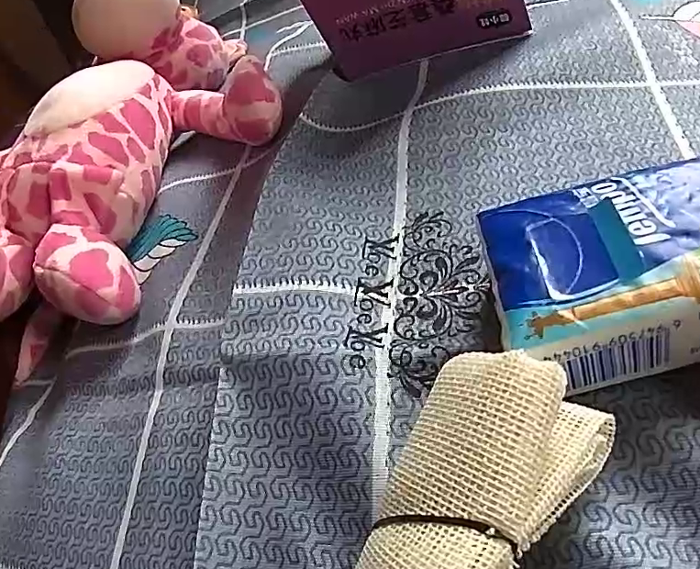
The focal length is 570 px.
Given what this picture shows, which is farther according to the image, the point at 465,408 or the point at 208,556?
the point at 208,556

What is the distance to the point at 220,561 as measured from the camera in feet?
0.429

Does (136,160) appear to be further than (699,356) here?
Yes

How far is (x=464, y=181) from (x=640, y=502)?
131 millimetres

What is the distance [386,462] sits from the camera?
0.423 ft

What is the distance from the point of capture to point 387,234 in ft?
0.642

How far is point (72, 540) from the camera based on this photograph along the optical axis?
0.171 m

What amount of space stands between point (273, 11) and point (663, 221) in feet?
1.610

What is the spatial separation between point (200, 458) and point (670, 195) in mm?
156

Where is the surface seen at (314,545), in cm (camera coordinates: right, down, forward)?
(-0.9, 6.0, 12.2)

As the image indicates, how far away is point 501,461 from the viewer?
0.093 metres

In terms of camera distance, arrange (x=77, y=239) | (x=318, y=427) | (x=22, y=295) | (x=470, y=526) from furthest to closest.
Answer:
(x=22, y=295)
(x=77, y=239)
(x=318, y=427)
(x=470, y=526)

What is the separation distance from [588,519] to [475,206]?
115 millimetres

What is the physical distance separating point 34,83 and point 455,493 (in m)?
1.658

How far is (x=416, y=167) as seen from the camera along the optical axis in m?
0.215

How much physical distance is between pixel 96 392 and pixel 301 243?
10.6 centimetres

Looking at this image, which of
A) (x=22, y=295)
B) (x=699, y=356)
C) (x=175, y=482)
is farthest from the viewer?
(x=22, y=295)

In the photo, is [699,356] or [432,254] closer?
[699,356]

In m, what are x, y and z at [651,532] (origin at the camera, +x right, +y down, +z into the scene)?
(0.065, 0.050, 0.099)

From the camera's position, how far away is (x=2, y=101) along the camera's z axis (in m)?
1.226

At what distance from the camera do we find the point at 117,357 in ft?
0.739

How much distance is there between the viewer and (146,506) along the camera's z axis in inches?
6.54

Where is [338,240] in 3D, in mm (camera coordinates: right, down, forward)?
(-4, -15, 194)
